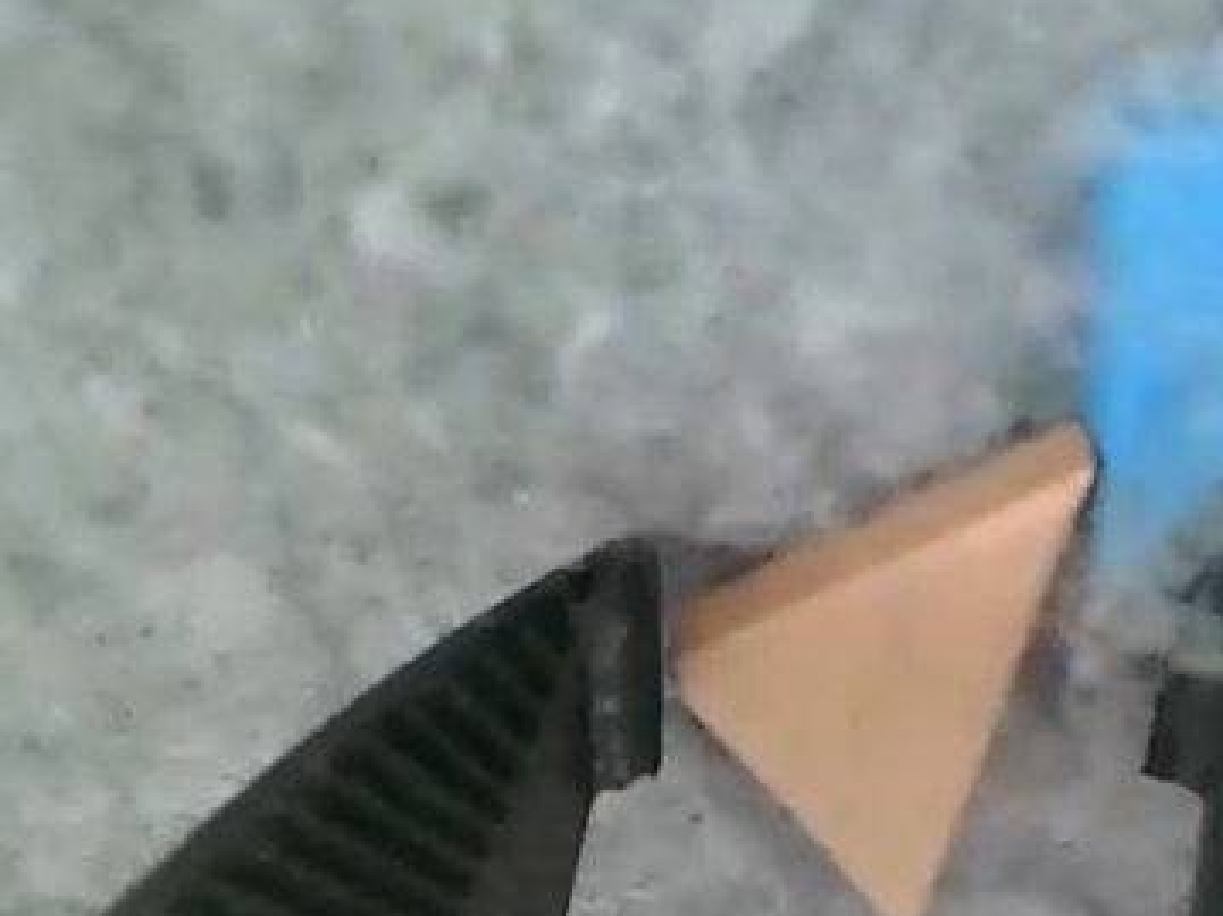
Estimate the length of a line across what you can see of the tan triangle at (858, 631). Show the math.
Physical size ≈ 2.2 cm
Edges: (732, 582), (1005, 688)
Apparent size = sqrt((1005 - 732)^2 + (688 - 582)^2) = 293 px
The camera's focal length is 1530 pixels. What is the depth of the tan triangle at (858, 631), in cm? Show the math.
Distance from the camera = focal length * physical size / apparent size = 1530 * 2.2 / 293 = 11.5 cm
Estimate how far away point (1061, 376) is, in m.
0.107
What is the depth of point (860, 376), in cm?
10.8
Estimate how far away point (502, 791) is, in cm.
9.8
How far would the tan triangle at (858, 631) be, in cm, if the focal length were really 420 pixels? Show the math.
Distance from the camera = focal length * physical size / apparent size = 420 * 2.2 / 293 = 3.2 cm
